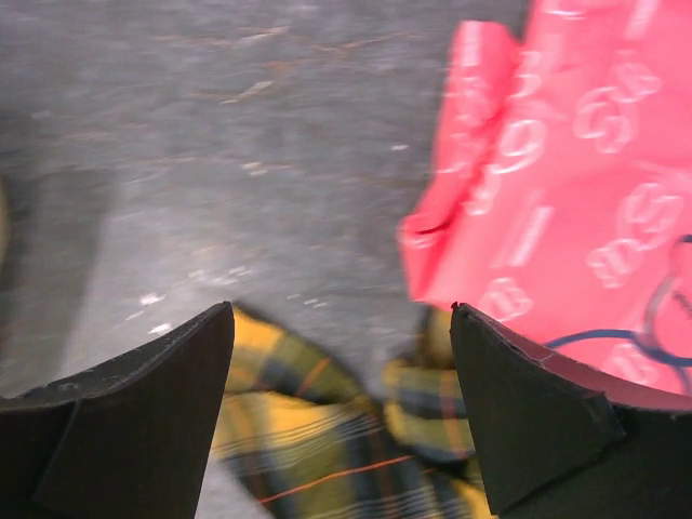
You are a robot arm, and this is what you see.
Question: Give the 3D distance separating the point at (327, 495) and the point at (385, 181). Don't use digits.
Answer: twenty-three centimetres

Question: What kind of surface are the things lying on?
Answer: They are lying on a scuffed grey surface with pale specks and marks.

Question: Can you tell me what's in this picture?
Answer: A pair of dark gripper fingers points toward a yellow and dark plaid cloth and a pinkish-red printed material with a dark blue cord over it, all on a worn grey surface.

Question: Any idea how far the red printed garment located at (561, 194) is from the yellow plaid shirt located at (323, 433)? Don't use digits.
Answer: twenty-three centimetres

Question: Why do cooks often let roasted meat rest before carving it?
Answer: Resting helps the meat hold on to its juices when it is cut.

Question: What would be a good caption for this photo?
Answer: A gripper reaches toward plaid fabric beside a bright pinkish-red printed material.

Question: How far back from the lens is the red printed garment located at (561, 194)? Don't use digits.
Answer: twenty-six centimetres

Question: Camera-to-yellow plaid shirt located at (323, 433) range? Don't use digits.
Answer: thirty centimetres

